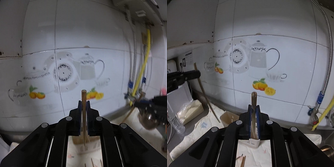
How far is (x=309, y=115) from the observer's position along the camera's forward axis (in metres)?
0.268

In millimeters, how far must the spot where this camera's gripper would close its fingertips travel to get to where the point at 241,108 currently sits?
314

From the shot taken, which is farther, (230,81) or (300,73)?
(230,81)

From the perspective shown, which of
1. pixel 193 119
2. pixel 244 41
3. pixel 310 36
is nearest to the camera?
pixel 310 36

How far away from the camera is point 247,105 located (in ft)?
1.297

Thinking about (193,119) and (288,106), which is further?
(193,119)

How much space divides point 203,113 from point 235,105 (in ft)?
1.017

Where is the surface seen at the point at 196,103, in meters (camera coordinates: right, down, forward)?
(-0.430, 0.151, 0.502)

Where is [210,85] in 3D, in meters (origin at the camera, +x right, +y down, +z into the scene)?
(-0.261, 0.012, 0.471)

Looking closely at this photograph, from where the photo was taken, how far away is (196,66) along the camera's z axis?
1.554 feet

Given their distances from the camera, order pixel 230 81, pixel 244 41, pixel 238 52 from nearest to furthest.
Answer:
pixel 244 41 < pixel 238 52 < pixel 230 81

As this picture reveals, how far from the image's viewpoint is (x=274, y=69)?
0.277 m

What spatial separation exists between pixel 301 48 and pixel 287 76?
0.119 metres

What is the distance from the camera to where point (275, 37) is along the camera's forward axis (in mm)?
232

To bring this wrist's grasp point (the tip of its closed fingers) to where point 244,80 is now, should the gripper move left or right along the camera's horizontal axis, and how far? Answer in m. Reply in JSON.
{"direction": "left", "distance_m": 0.029}

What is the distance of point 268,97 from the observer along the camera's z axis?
32.6cm

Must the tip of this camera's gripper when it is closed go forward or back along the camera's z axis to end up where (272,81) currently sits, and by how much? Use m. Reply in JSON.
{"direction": "forward", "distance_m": 0.168}

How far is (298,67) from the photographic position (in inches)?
9.23

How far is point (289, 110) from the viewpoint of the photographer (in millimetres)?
306

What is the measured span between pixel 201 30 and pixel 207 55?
0.535 ft

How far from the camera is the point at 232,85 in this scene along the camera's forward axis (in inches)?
15.14

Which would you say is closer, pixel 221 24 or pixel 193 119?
pixel 221 24

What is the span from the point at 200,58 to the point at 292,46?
1.684 ft

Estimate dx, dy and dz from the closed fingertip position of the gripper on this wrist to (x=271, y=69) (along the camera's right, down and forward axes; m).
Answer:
(0.073, -0.094, 0.152)

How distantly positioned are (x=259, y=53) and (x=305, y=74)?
185 millimetres

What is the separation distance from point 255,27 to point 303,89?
0.974ft

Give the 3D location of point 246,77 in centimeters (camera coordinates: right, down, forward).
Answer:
(-1.6, -2.6, 33.6)
